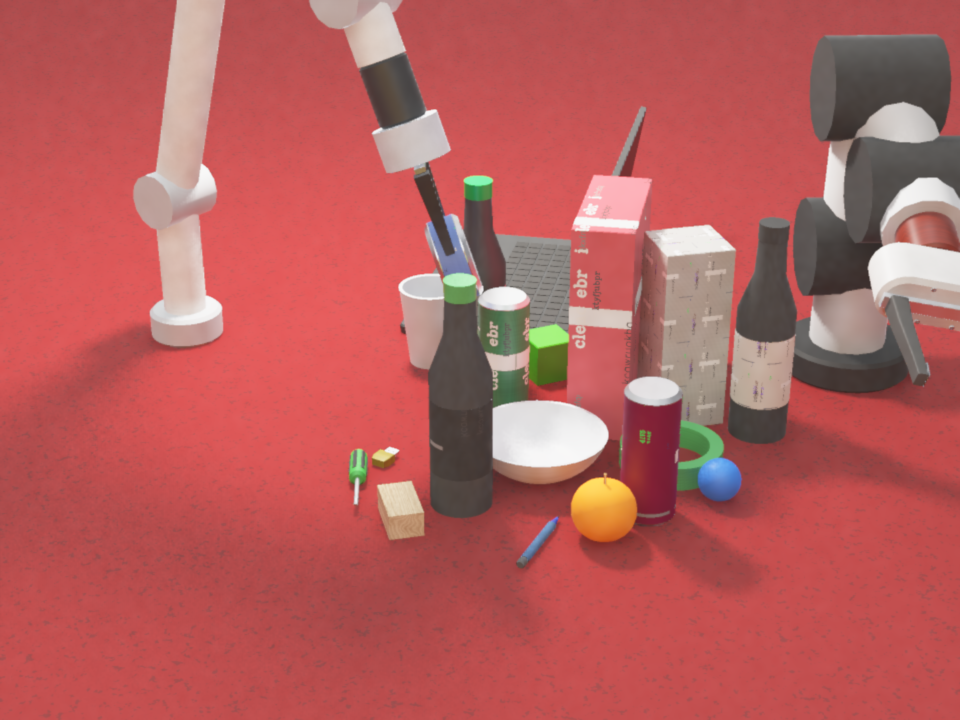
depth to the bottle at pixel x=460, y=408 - 1.4 metres.
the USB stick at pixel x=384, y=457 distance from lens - 1.6 metres.
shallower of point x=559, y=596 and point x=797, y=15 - Point x=559, y=596.
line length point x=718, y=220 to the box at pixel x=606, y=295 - 0.7 metres.
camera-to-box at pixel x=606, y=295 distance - 1.5 metres.
